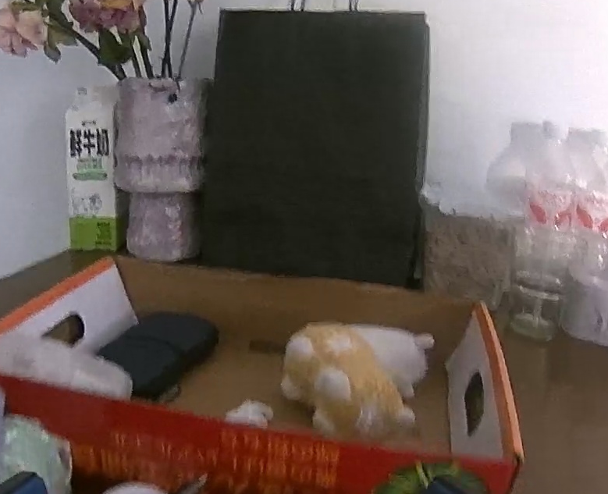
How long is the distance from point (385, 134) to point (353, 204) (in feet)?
0.288

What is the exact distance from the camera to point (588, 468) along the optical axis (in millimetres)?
359

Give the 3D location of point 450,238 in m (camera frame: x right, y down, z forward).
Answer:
(0.164, -0.013, 0.637)

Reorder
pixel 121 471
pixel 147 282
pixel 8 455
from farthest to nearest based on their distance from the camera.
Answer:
pixel 147 282, pixel 121 471, pixel 8 455

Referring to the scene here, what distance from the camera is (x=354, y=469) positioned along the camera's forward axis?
0.862 feet

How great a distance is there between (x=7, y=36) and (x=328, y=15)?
377 millimetres

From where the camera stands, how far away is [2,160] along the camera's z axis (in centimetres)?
92.3

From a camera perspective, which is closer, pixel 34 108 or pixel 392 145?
pixel 392 145

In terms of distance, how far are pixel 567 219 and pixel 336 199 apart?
0.278m

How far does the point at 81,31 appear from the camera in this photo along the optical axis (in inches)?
28.70

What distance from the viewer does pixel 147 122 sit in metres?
0.696

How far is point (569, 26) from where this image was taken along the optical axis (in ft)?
2.103

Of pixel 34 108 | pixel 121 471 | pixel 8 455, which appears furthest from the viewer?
pixel 34 108

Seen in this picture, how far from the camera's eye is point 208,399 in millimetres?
419

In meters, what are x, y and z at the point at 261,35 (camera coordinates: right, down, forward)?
(-0.044, -0.252, 0.656)

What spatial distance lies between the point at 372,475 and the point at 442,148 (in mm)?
541

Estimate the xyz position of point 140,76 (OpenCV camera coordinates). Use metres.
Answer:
(-0.198, -0.220, 0.693)

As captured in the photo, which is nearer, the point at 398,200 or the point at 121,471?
the point at 121,471

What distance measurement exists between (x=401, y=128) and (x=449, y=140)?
0.132m

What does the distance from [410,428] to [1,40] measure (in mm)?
616

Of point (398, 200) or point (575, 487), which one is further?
point (398, 200)

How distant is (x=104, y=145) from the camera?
29.71 inches

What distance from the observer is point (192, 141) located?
0.713m
